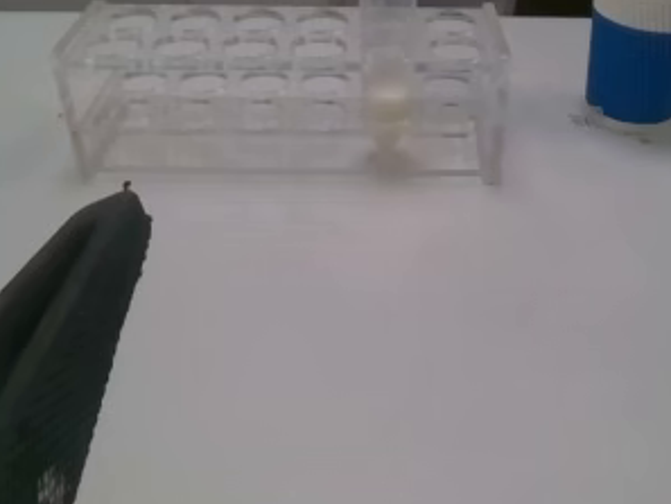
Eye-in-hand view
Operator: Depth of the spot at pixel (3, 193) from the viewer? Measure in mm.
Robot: 413 mm
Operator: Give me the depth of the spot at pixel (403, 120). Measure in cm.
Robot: 39.7 cm
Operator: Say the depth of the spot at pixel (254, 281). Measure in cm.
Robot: 35.2 cm
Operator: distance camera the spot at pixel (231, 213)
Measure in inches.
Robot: 15.4 in
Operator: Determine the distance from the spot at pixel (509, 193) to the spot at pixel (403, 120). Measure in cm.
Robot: 7.1 cm
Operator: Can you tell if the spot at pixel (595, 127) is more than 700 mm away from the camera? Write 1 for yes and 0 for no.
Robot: 0
